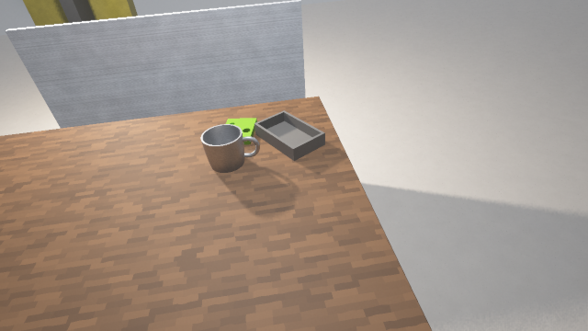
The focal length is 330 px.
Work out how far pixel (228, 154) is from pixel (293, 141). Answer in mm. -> 185 mm
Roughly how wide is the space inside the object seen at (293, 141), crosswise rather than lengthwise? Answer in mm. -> 87 mm
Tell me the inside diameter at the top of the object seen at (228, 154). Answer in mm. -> 86 mm
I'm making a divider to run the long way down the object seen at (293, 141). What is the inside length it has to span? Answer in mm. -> 151 mm
